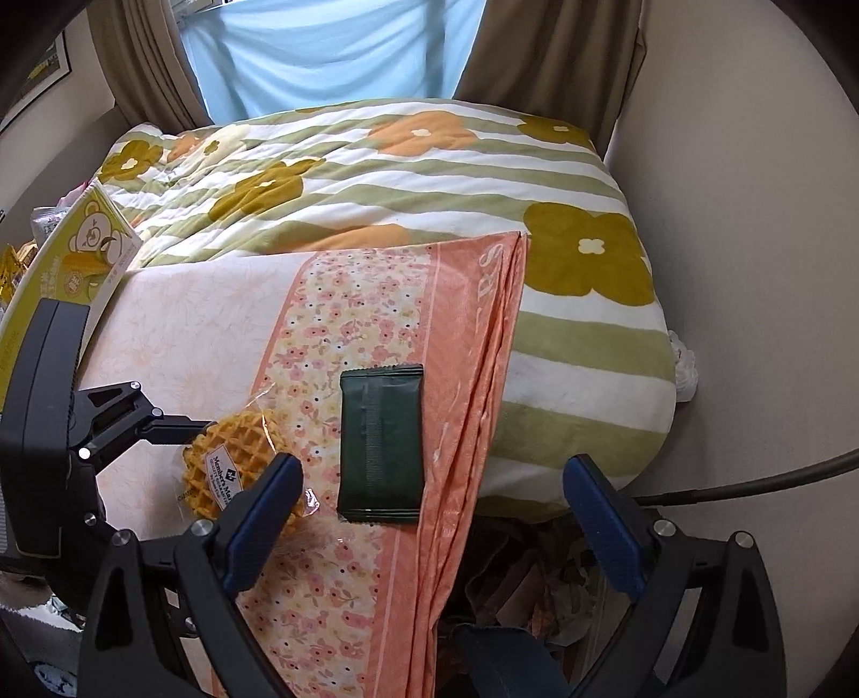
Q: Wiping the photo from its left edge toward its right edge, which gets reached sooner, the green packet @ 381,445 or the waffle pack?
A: The waffle pack
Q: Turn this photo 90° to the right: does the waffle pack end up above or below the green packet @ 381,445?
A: Above
